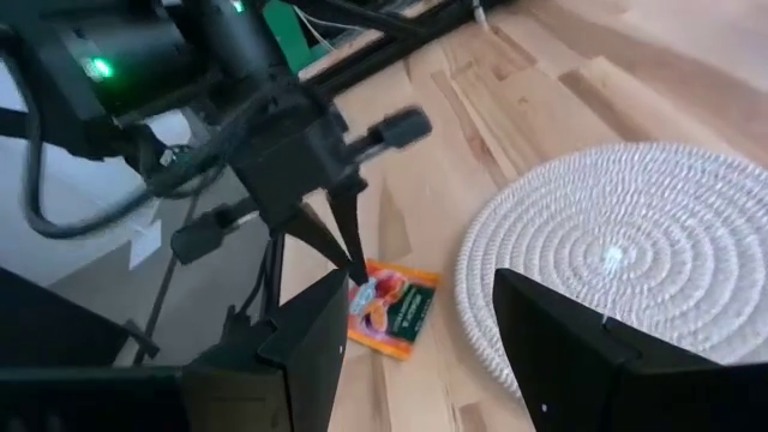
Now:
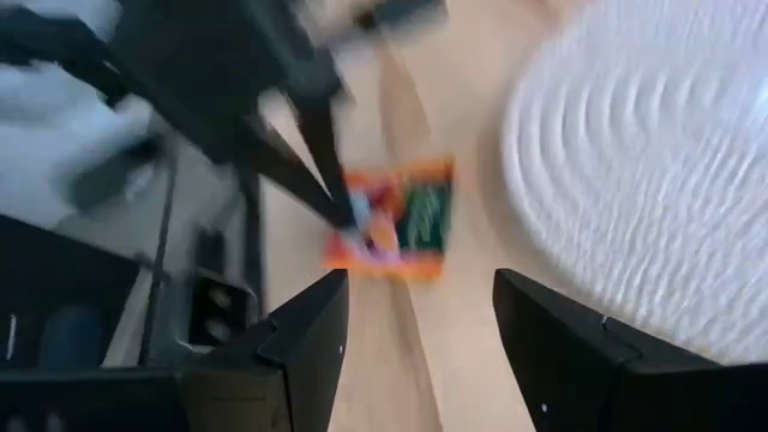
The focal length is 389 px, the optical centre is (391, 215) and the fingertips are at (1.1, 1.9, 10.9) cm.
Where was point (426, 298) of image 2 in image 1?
[396, 377]
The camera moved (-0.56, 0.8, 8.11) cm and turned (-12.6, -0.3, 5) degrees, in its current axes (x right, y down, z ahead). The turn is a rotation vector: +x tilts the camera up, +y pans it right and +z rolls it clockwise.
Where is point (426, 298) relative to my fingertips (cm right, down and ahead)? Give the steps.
Same point in image 1: (396, 377)
Lens distortion: small
Without the rotation = (396, 377) rotated by (12.6, 0.3, -5) degrees = (407, 283)
Parallax in x = 407 − 426 = -19 px
Pixels from centre = 407 − 391 = 16 px
Depth = (focal length × move right − pixels from centre × move ahead) / parallax = (389 × (-0.56) − 16 × 8.11) / (-19) = (-217.84 − 129.76) / (-19) = -347.6 / (-19) = 18.3 cm
Right of the camera = (x − centre x) × depth / focal length = (426 − 391) × 18.3 / 389 = 1.6 cm
Down from the camera = (y − centre y) × depth / focal length = (298 − 215) × 18.3 / 389 = 3.9 cm
Offset = (right, down, depth) − fingertips = (1.6, 3.9, 18.3) − (1.1, 1.9, 10.9) = (0.5, 2.0, 7.4) cm
Is that point where the fingertips would close? no
